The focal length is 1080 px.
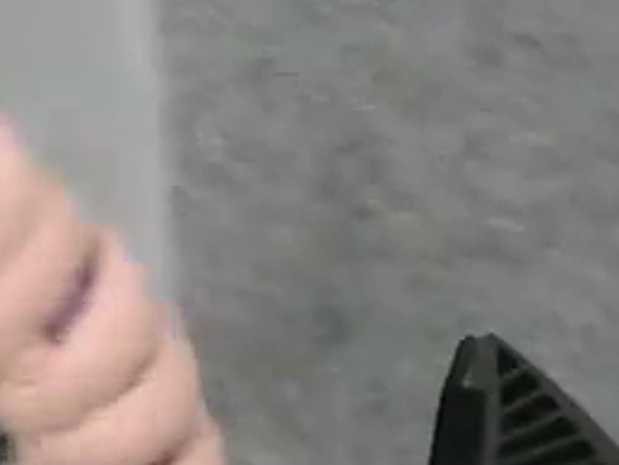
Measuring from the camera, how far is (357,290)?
0.332 metres

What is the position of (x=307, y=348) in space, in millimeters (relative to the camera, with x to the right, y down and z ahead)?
(-1, 33, 317)

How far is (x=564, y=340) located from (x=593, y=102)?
0.101m

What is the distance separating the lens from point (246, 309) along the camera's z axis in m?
0.316

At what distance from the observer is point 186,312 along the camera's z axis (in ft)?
1.012

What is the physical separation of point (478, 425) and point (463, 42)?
0.305 m

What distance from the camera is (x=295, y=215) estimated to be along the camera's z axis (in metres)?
0.337

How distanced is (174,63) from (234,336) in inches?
3.75

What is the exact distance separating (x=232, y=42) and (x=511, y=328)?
12.9 cm

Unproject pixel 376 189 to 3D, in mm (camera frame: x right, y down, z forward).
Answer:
(22, -14, 352)

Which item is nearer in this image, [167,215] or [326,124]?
[167,215]

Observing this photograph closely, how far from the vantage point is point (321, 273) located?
331mm

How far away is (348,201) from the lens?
0.346 meters

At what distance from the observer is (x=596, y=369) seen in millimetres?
347

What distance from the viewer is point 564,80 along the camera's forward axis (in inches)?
15.95

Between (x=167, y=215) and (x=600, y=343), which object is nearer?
(x=167, y=215)

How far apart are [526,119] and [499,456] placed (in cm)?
29.9

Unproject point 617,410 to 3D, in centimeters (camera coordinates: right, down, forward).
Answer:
(9.2, 5.3, 34.3)

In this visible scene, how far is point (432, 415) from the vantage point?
1.051 ft
